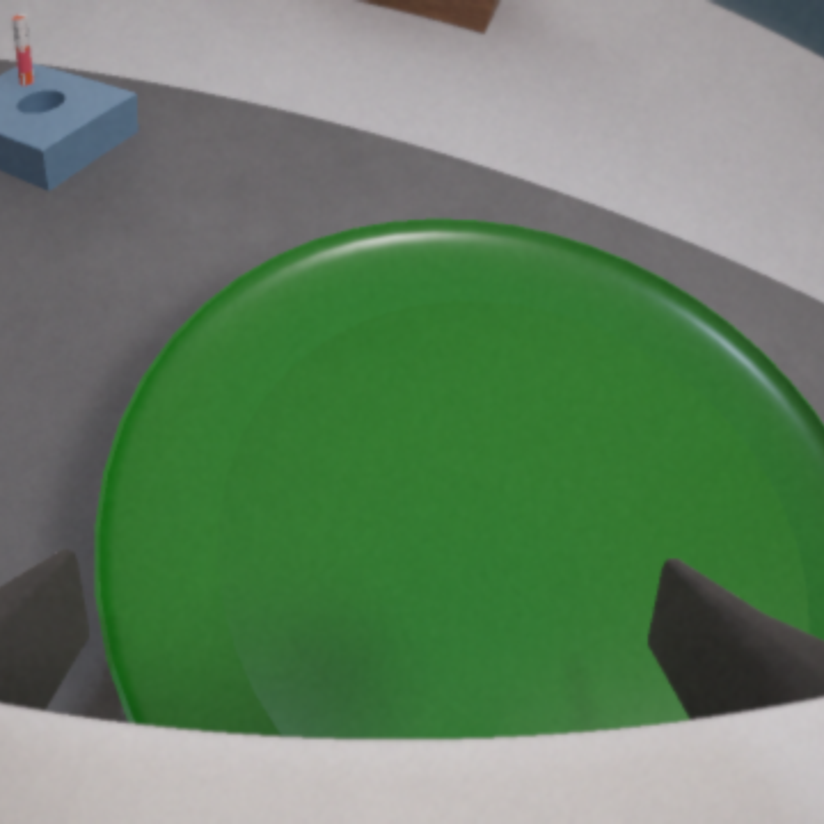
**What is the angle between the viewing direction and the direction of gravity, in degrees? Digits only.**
39

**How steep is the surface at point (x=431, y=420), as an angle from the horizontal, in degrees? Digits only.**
0

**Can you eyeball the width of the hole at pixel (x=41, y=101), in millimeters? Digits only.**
21

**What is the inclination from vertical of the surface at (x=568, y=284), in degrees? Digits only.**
68

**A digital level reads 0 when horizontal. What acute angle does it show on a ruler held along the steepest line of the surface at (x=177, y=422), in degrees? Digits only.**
25

